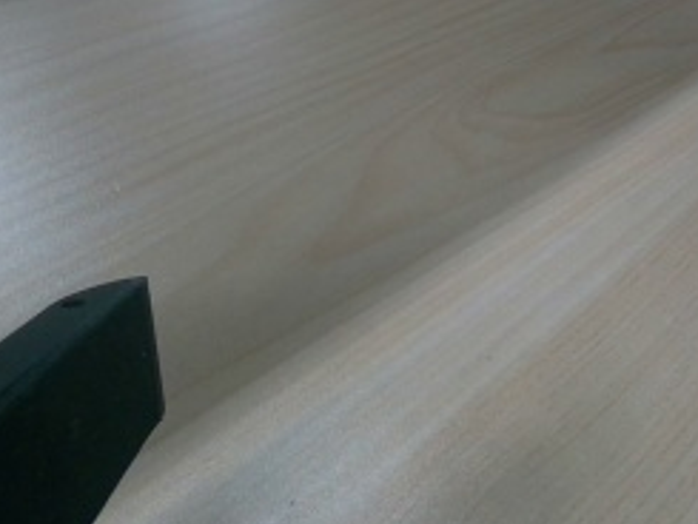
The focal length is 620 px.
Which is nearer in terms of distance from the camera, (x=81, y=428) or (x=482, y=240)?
(x=81, y=428)

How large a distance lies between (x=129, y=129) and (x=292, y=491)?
0.134m

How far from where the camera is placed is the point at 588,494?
0.131 m

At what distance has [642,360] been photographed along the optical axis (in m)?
0.155

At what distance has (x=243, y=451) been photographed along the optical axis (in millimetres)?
135

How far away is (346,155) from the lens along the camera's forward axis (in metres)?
0.206

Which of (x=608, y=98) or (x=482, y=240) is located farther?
(x=608, y=98)

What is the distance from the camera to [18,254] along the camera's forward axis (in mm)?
170

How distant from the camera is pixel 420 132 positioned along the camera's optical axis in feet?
0.712

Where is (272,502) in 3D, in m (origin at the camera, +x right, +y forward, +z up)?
(-0.015, 0.128, -0.049)

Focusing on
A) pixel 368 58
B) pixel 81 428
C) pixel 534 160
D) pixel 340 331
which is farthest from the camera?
pixel 368 58

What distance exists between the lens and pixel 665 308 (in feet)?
0.548

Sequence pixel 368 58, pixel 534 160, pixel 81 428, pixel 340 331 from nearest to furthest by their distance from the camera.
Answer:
pixel 81 428
pixel 340 331
pixel 534 160
pixel 368 58

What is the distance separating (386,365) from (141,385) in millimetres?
72

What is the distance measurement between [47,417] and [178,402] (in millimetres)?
72

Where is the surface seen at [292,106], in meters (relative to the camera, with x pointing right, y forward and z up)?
(-0.020, 0.223, 0.056)

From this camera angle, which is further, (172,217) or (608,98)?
(608,98)

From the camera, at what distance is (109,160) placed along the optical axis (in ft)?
0.646

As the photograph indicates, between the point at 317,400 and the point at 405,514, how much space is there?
3.2 centimetres

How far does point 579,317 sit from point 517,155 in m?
0.071

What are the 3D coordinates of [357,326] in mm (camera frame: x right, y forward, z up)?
(3, 159, -16)

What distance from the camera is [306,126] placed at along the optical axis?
0.215 metres

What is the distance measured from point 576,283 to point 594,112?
9.4 centimetres
